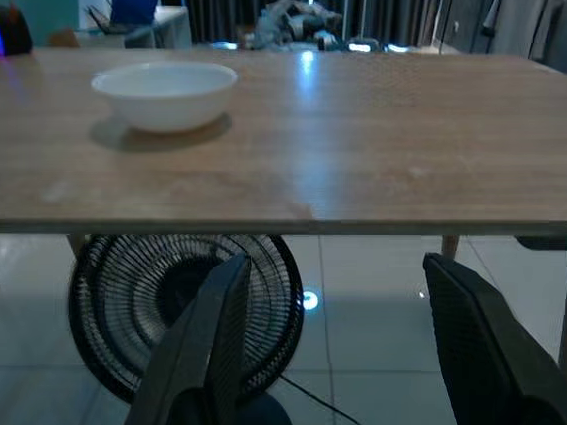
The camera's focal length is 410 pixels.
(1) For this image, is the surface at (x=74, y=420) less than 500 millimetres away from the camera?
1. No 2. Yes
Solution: 1
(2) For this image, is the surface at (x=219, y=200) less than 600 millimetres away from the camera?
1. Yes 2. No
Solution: 1
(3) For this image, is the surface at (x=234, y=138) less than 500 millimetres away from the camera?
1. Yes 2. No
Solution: 1
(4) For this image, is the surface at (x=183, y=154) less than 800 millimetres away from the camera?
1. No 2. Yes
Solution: 2
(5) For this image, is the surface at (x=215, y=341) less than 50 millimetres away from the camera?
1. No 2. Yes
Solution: 1
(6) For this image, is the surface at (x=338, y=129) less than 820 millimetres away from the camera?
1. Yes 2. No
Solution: 1
